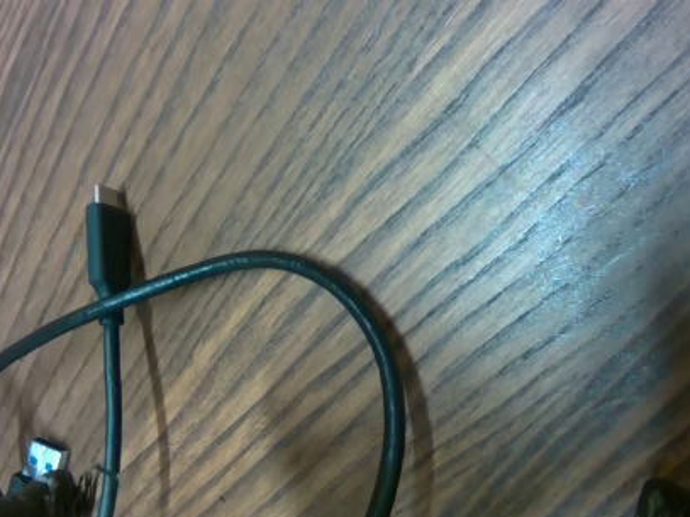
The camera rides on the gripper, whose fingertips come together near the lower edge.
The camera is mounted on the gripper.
[request] Should the jaws be shifted right to match up with the black plug?
[reply] no
[request] Up or down, and how much, to bring the fingers in line with the black plug in the wrist camera picture?
[reply] up: 2.6 centimetres
